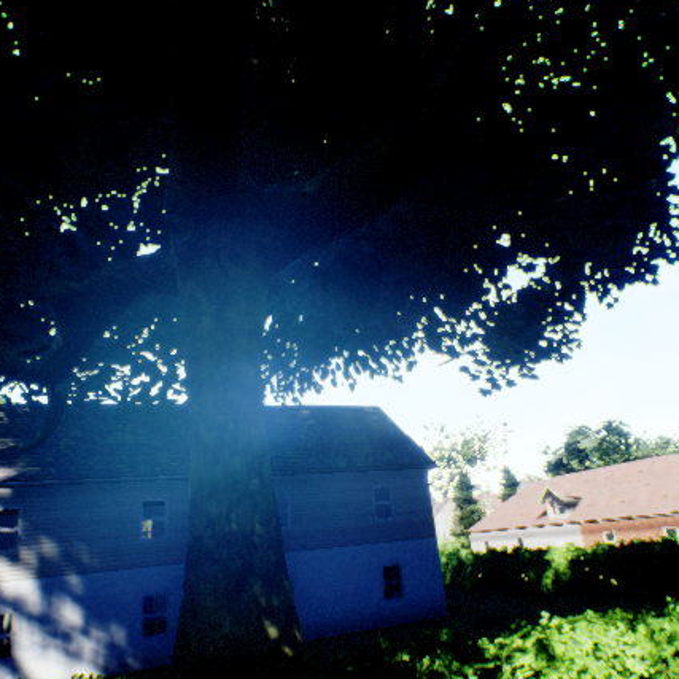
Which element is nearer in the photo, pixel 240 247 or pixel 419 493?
pixel 240 247

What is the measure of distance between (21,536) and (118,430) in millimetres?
6200

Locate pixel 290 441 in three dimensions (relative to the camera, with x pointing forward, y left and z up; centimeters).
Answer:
(2423, 239, -499)

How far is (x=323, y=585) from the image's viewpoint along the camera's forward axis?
20.4m

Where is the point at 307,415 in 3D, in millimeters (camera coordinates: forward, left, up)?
(27601, 1751, -4258)

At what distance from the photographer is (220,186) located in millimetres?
9506

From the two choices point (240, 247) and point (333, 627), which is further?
point (333, 627)

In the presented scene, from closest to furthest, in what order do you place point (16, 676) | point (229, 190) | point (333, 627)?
point (229, 190)
point (16, 676)
point (333, 627)

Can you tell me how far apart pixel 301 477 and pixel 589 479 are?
33.8m

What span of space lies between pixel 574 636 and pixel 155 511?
26426 millimetres

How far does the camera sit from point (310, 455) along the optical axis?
2313 centimetres

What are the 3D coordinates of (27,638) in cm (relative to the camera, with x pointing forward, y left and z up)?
(1607, 1062, -1017)

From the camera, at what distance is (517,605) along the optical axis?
23.1 metres

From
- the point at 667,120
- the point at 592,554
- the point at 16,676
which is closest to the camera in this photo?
the point at 667,120

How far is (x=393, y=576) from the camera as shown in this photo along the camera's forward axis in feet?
78.6

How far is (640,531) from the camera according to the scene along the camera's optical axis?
35.6 metres

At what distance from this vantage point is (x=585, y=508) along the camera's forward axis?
41.1 metres

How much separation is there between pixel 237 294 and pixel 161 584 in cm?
1380

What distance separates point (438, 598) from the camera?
2201 centimetres

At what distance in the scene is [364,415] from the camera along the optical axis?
28929 millimetres

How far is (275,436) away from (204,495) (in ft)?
50.3

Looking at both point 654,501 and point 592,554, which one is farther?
point 654,501

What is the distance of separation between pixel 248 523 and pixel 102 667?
1291 cm
